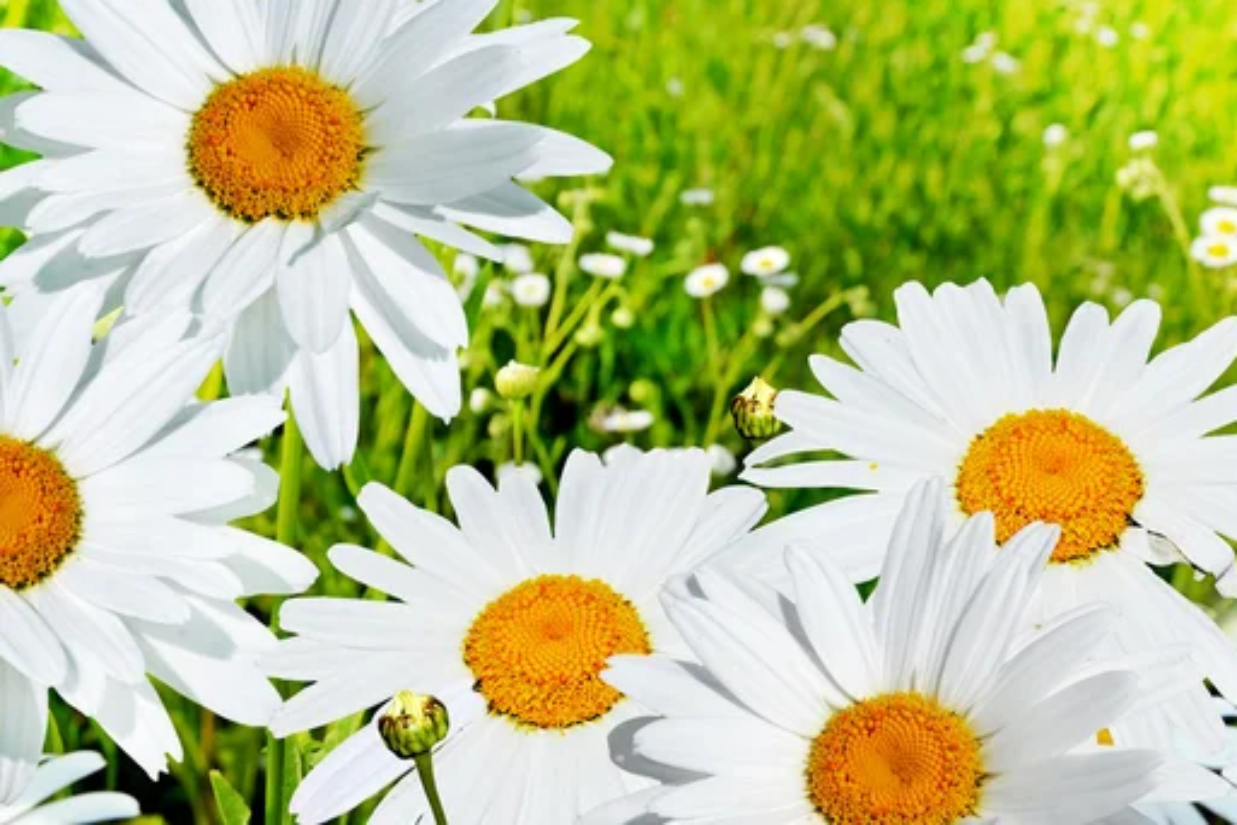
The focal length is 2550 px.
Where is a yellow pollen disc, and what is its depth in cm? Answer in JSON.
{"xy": [1052, 481], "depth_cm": 26.0}
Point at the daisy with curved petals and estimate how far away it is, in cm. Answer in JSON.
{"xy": [1059, 459], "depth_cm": 26.2}
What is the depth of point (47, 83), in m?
0.26
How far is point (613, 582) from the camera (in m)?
0.26
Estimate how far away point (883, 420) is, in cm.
26.5
